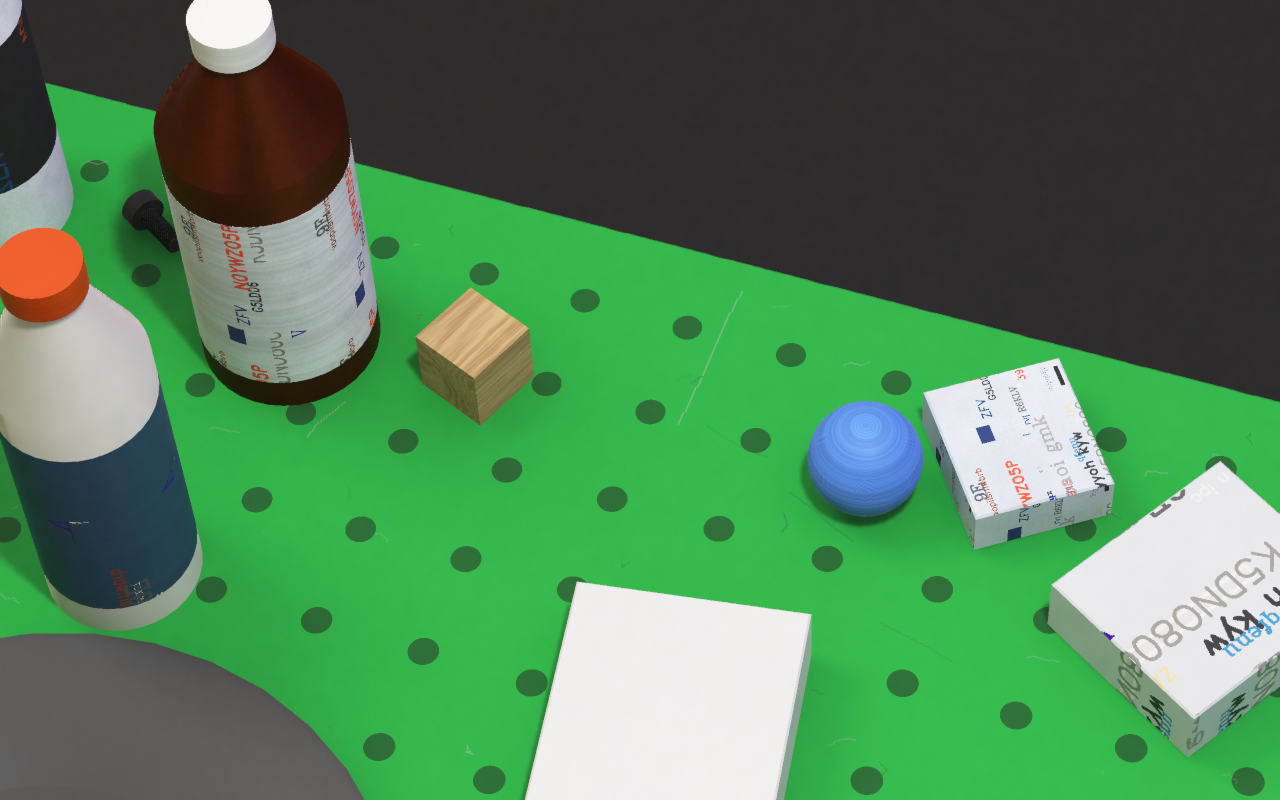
**Question:** What is the depth value of the cube near (475, 356)?
**Answer:** 1.34 m

**Question:** distance from camera to the bolt near (150, 218)?
**Answer:** 1.41 m

**Question:** Depth to the box near (1183, 609), please.
**Answer:** 1.26 m

**Question:** The bottle near (266, 210) is less than 0.51 m from camera, true? Answer yes or no.
**Answer:** No

**Question:** Estimate the depth separation of the surface at (1125, 358) relative to the surface at (15, 616).
**Answer:** 0.83 m

**Question:** Depth reading at the surface at (483, 397)?
**Answer:** 1.34 m

